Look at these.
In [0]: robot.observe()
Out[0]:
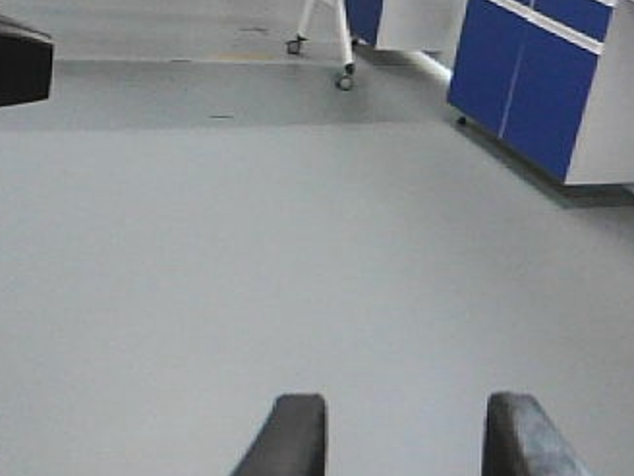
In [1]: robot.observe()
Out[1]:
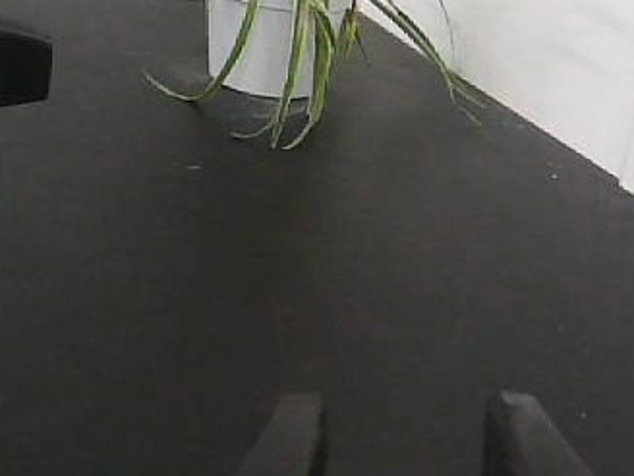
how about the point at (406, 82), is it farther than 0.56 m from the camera yes
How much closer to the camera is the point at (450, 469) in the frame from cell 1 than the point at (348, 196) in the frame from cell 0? 2.28 m
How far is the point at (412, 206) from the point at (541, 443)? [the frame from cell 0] 2.76 m
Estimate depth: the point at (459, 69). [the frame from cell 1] 1.34 m
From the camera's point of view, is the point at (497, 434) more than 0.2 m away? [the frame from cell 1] no
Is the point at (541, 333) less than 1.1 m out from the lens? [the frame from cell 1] yes
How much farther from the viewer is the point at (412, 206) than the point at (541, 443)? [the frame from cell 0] 2.75 m
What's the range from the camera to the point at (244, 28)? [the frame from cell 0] 4.47 m
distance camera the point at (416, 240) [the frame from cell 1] 0.83 m
